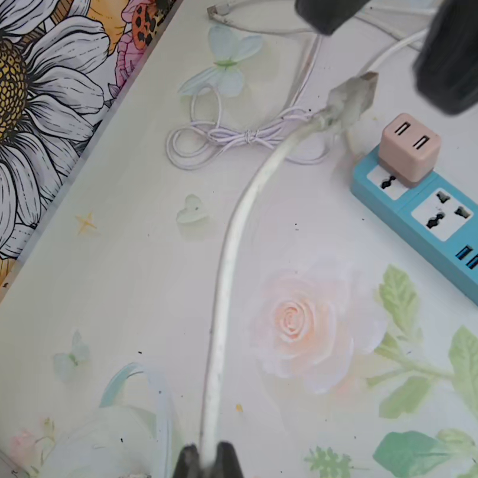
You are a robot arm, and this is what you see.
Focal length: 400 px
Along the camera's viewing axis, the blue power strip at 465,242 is 31.9 centimetres out.
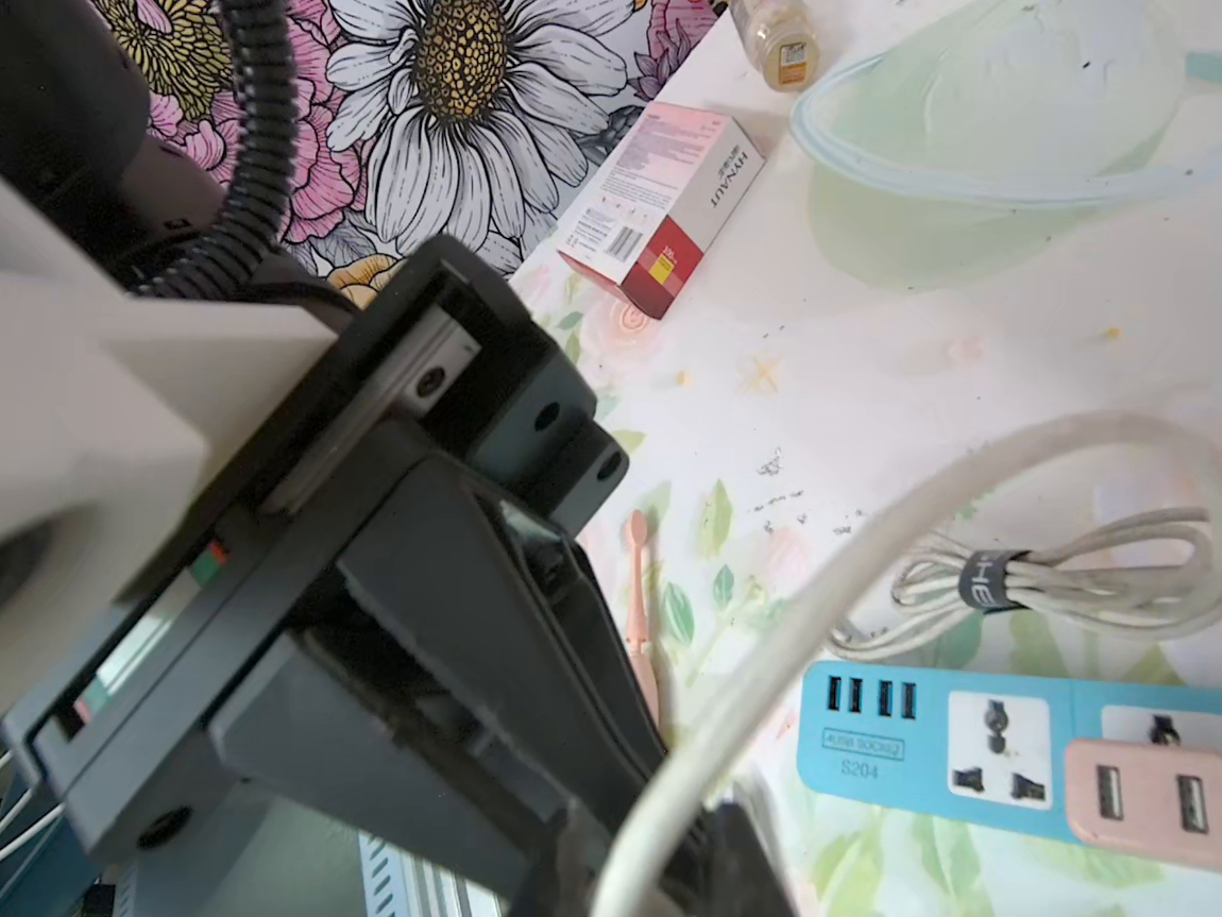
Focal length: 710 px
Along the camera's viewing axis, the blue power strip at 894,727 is 28.5 centimetres out.
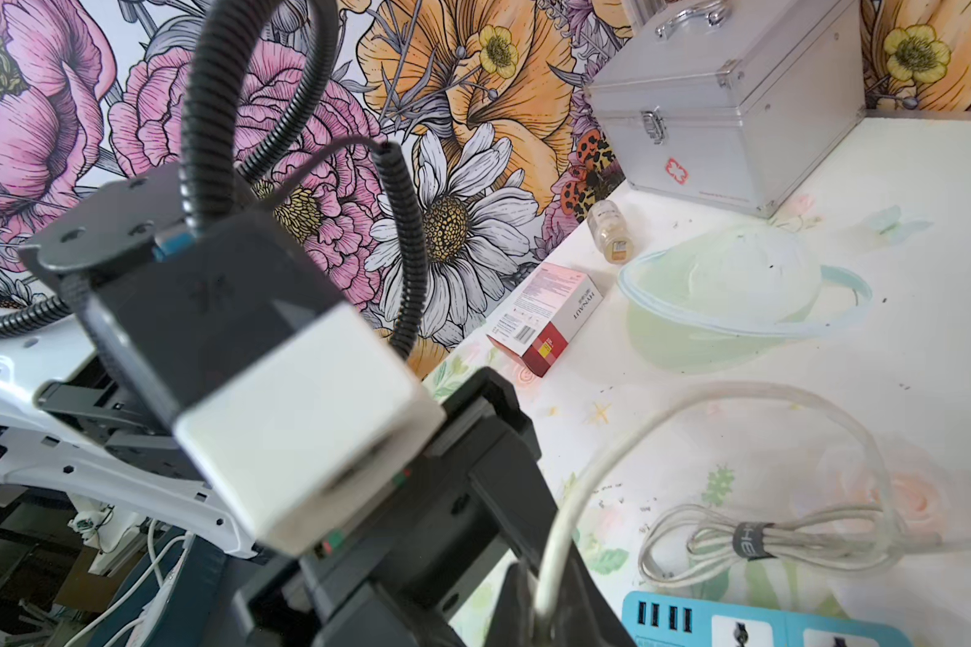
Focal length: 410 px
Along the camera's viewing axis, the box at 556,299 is 52.4 centimetres out.
